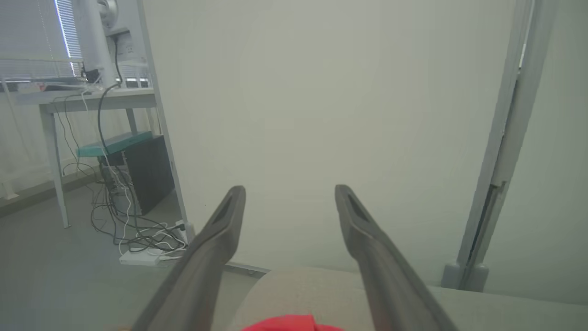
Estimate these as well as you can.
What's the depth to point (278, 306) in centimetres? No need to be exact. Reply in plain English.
Around 41 cm.
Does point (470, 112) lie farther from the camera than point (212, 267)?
Yes
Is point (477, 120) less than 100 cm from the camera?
Yes
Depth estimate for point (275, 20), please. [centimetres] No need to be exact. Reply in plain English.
It's about 57 cm away.
